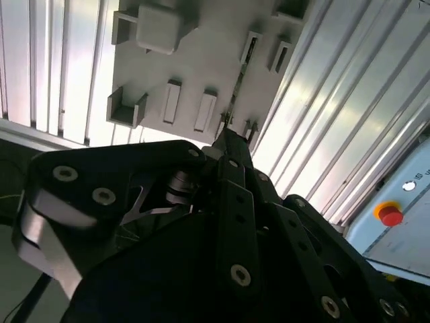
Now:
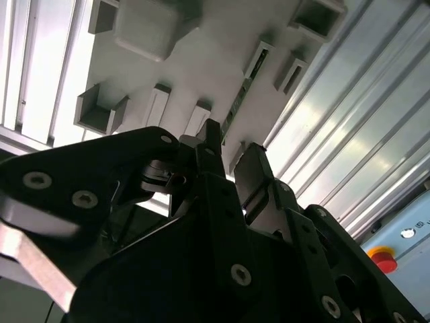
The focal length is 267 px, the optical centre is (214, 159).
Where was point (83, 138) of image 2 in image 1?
[114, 133]
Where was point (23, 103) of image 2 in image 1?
[63, 112]
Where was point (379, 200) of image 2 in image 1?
[380, 159]
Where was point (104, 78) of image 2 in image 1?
[126, 81]
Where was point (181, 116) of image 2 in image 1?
[193, 105]
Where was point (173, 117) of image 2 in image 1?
[185, 106]
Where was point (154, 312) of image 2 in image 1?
on the gripper
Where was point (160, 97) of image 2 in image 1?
[173, 90]
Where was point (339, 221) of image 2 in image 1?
[346, 184]
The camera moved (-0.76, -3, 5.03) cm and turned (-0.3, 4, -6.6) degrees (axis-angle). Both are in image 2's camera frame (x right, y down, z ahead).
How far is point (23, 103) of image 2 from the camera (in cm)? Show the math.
In image 1: (63, 112)
Lens distortion: small
With the camera's turn undone = (63, 112) rotated by (0.3, -4, 6.6) degrees = (44, 90)
Parallax in x = 44 - 23 = 21 px
Pixels from centre = 44 - 214 = -170 px
Depth = (focal length · move right - pixels from centre · move ahead) / parallax = (267 · (-0.76) - (-170) · 5.03) / 21 = (-202.92 - (-855.1)) / 21 = 652.18 / 21 = 31.1 cm
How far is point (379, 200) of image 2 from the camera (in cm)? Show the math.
In image 1: (380, 159)
Lens distortion: small
With the camera's turn undone = (380, 159) rotated by (0.3, -4, 6.6) degrees = (354, 175)
Parallax in x = 354 - 379 = -25 px
Pixels from centre = 354 - 214 = 140 px
Depth = (focal length · move right - pixels from centre · move ahead) / parallax = (267 · (-0.76) - 140 · 5.03) / (-25) = (-202.92 - 704.2) / (-25) = -907.12 / (-25) = 36.3 cm
